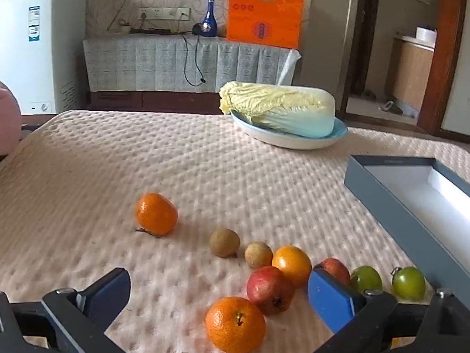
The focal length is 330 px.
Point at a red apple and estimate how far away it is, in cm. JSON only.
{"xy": [270, 289], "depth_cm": 21.8}
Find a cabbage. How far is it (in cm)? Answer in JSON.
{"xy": [304, 111], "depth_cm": 49.8}
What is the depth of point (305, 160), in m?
0.470
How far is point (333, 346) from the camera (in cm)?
6.7
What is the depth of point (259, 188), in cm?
38.8
